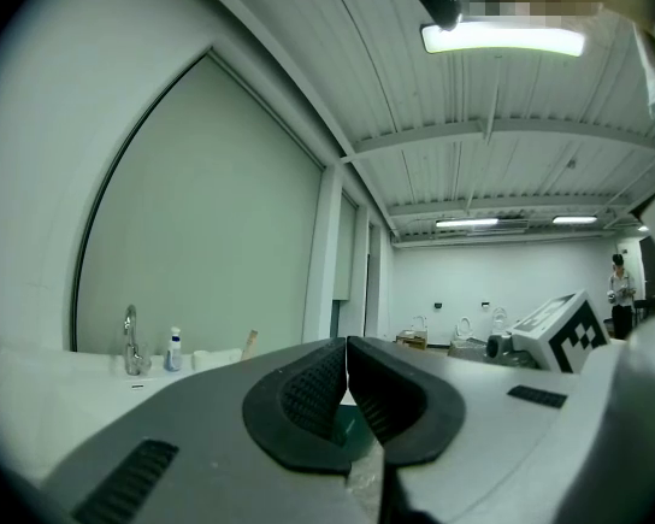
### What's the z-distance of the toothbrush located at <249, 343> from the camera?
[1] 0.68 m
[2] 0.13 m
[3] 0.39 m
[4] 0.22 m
1

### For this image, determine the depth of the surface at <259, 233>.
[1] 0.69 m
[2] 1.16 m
2

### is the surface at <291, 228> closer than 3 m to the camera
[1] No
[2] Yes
2

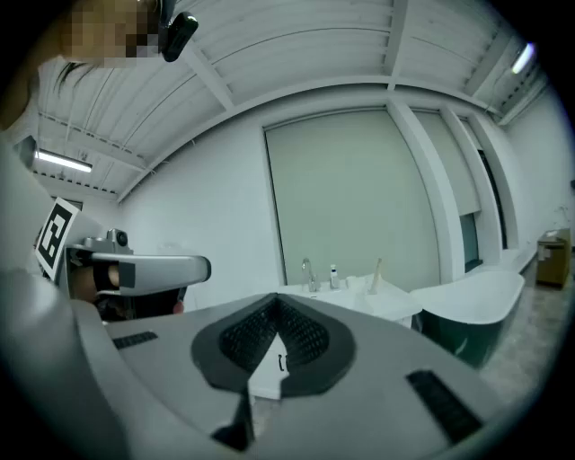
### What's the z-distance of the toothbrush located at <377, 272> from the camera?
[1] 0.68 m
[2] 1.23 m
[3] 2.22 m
1

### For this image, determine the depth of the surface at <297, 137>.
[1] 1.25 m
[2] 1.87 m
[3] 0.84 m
1

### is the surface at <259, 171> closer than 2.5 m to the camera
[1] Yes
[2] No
1

